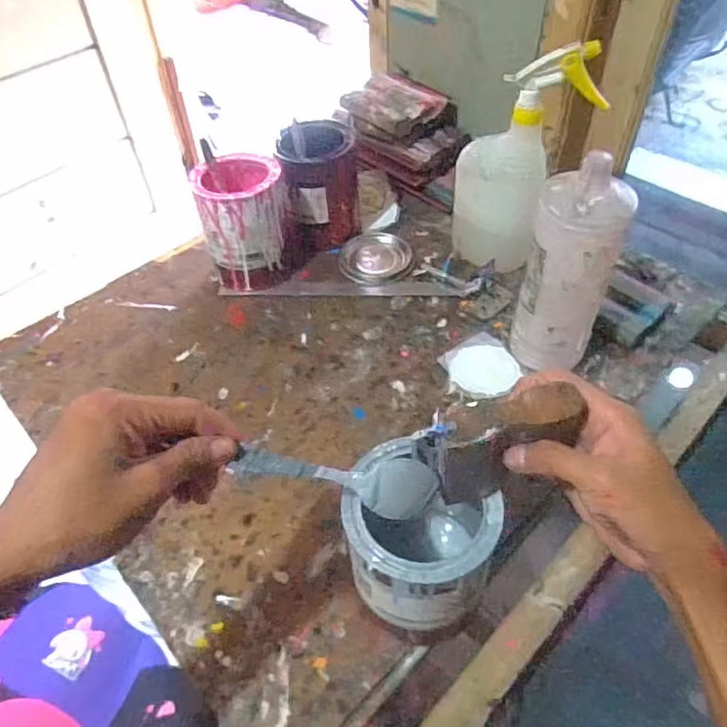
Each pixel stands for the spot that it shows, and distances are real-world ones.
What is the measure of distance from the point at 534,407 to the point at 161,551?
1.228 feet

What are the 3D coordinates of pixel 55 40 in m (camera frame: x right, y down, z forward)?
(-0.701, -0.734, 1.323)

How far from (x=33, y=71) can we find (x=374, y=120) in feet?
3.123

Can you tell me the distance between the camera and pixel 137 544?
0.531m

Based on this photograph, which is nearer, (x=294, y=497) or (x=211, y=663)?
(x=211, y=663)

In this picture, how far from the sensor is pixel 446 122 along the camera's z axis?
0.886 m

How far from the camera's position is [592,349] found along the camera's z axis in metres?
0.663

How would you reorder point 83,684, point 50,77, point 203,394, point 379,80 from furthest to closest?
point 50,77 > point 83,684 > point 379,80 > point 203,394

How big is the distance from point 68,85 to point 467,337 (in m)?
1.255

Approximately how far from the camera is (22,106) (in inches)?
52.58

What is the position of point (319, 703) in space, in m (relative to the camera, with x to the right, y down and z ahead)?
(-0.033, 0.259, 0.441)

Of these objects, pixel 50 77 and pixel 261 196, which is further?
pixel 50 77

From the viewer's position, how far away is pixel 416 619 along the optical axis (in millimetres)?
410

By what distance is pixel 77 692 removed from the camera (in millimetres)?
1045

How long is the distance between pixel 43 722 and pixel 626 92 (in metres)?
1.360

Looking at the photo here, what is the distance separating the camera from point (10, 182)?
1.387m

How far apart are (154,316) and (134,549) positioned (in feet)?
1.062

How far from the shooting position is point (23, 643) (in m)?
1.097

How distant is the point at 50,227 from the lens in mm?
1484

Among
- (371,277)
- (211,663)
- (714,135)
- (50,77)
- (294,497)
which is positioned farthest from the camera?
(714,135)

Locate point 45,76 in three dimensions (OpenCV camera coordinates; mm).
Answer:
(-735, -664, 1346)

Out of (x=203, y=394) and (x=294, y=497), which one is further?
(x=203, y=394)

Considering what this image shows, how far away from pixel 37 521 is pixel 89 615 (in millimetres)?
1049
